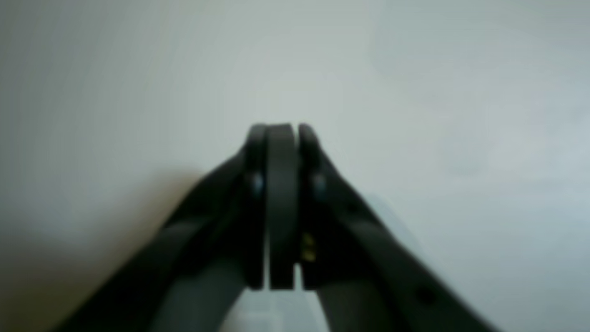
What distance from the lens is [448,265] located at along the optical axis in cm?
15.3

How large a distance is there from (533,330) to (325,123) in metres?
0.11

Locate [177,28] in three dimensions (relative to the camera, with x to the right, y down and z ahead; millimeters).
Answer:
(-65, -75, 210)

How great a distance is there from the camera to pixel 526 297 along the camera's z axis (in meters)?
0.14

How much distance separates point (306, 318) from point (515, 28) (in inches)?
5.79

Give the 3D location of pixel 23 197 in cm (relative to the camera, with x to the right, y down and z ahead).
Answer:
(-16.4, 1.9, 22.7)

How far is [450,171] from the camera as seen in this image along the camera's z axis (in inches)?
6.24

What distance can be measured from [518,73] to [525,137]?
2.6 cm

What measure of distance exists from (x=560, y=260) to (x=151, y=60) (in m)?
0.21

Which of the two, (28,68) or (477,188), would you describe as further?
(28,68)

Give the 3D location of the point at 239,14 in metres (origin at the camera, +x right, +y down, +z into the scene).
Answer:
(-0.029, -0.078, 0.200)

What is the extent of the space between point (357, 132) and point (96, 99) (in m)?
0.15

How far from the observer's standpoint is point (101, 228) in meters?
0.21

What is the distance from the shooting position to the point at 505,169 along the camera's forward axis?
6.00 inches

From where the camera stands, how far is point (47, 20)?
0.763 ft

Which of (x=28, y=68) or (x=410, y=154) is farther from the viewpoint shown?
(x=28, y=68)

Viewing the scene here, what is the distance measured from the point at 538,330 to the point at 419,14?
13.2 centimetres

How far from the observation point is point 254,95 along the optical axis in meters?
0.19

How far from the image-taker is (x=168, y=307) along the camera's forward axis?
62 millimetres

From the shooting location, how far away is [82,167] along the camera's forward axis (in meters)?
0.22
